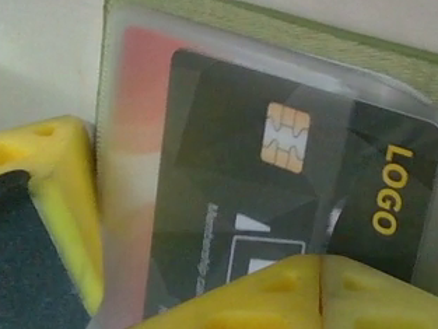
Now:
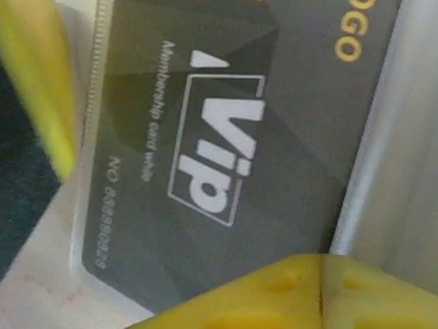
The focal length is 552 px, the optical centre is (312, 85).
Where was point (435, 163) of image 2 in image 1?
hidden
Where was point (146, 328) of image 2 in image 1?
on the gripper
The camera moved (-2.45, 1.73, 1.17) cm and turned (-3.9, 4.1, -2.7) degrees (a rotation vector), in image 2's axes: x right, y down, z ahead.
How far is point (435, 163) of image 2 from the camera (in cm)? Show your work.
In image 1: hidden, so can't triangulate
Depth ~ 9.6 cm
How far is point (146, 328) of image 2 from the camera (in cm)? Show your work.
In image 1: it moves with the camera, so can't triangulate
Depth ~ 6.8 cm
